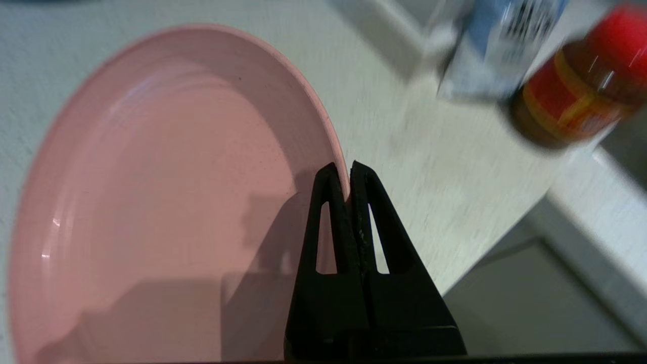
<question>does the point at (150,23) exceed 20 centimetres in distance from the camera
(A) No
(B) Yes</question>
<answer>B</answer>
